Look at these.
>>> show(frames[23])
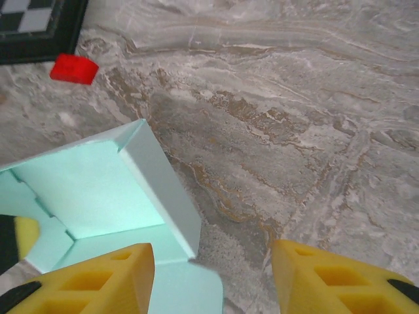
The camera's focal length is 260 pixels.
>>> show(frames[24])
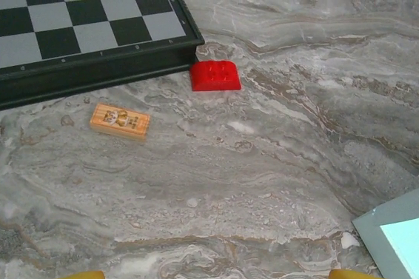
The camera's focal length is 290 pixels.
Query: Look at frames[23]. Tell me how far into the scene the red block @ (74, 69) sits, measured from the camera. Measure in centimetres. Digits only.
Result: 34.4
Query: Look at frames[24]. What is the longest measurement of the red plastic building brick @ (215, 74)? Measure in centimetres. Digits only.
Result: 6.1
